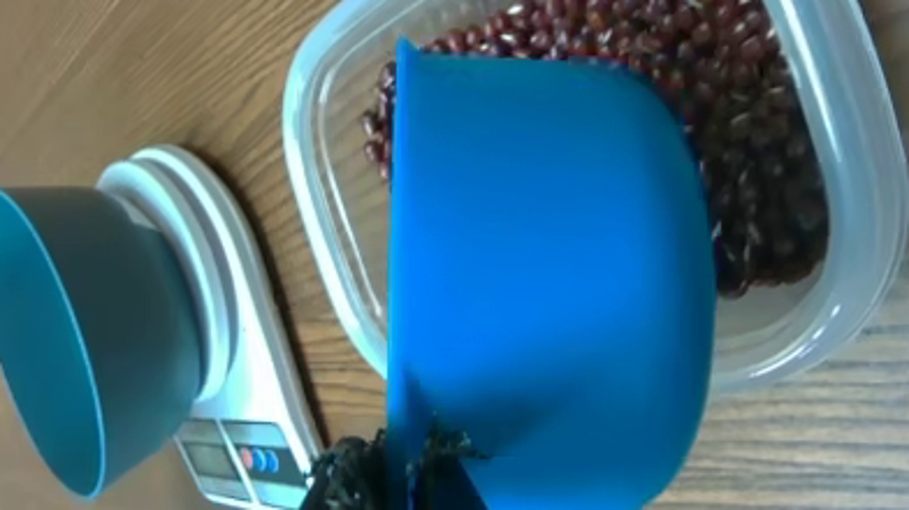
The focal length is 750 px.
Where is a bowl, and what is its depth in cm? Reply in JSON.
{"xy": [82, 286], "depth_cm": 33.3}
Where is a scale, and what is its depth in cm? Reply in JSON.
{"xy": [246, 441], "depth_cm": 42.5}
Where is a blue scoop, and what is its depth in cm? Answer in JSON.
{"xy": [550, 256], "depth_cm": 10.3}
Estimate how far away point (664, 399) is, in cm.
10.5
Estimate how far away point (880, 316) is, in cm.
19.5
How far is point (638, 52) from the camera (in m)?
0.183
